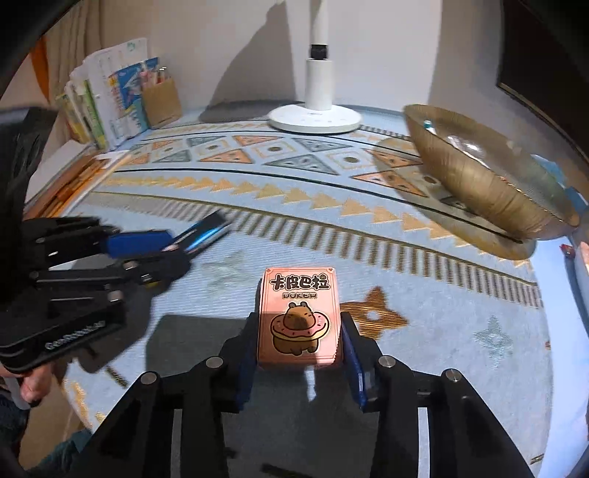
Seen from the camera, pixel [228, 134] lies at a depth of 320 mm.
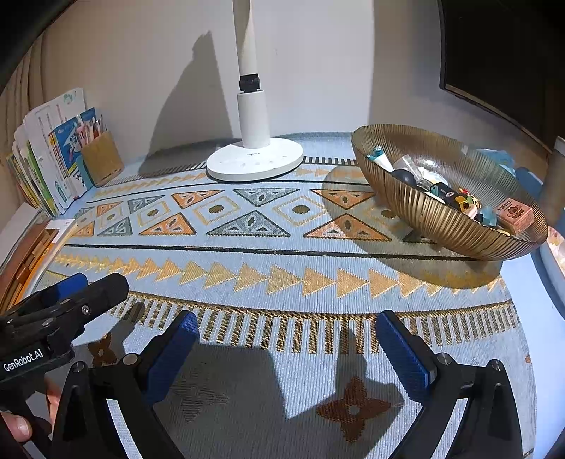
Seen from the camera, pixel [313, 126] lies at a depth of 370 mm.
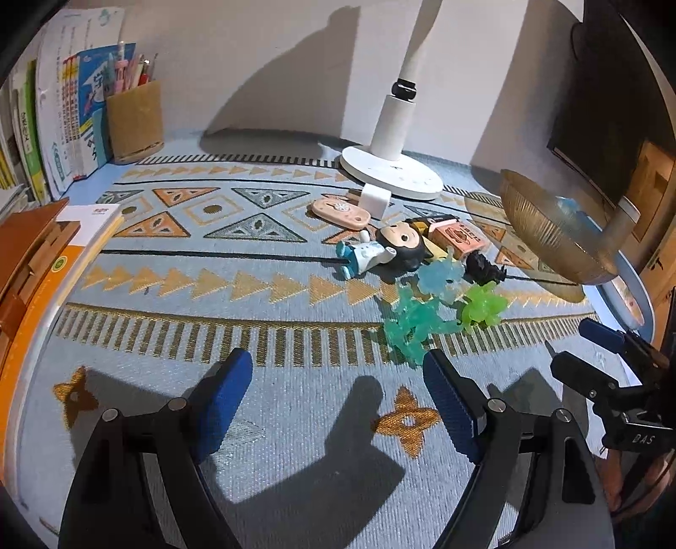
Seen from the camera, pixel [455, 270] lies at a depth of 194 mm.
